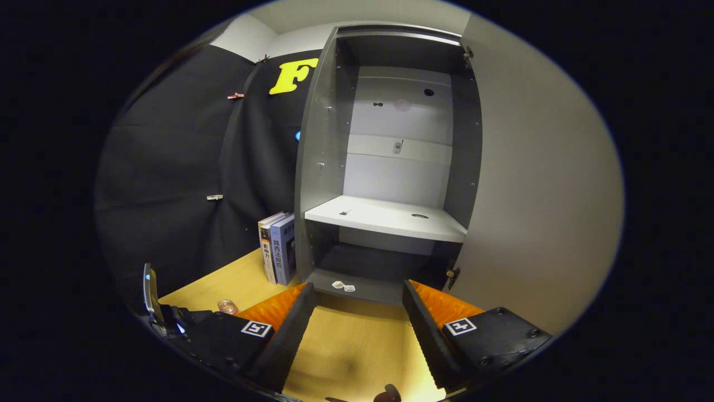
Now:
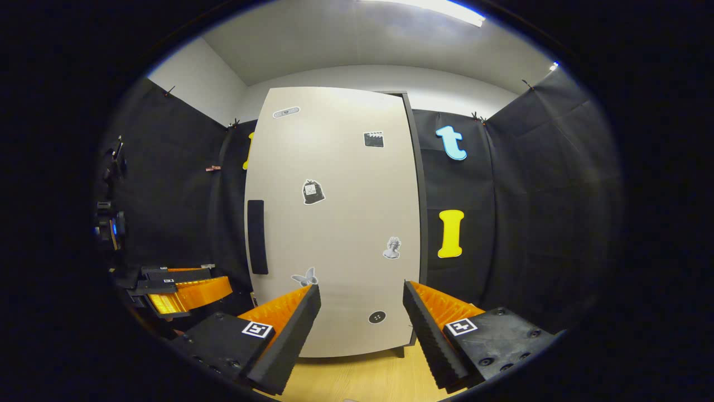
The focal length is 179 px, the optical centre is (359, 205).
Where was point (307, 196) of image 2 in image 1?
moved
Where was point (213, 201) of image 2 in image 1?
[232, 129]
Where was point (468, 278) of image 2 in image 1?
hidden
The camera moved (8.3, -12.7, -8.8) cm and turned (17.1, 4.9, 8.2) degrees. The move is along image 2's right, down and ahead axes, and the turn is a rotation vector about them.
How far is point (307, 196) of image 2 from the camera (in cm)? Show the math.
Same point in image 1: it moved, so can't triangulate
Depth ≈ 35.4 cm
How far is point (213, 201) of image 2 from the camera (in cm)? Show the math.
Same point in image 1: (232, 129)
Lens distortion: too large to triangulate
Depth ≈ 87.6 cm
